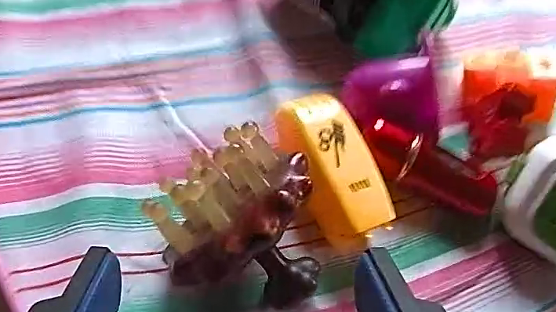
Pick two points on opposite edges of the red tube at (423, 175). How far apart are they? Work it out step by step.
Actual size ≈ 2.3 cm
Edge pixels: (415, 192), (438, 146)
Size in the image = √((438 - 415)² + (192 - 146)²) = 51 px
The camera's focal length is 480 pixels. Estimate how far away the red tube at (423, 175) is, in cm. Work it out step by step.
Depth = focal length × actual size / size in the image = 480 × 2.3 / 51 = 21.6 cm
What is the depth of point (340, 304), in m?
0.18
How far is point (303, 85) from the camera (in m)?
0.24
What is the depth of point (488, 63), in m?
0.23
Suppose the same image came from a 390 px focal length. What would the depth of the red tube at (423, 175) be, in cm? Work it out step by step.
Depth = focal length × actual size / size in the image = 390 × 2.3 / 51 = 17.6 cm
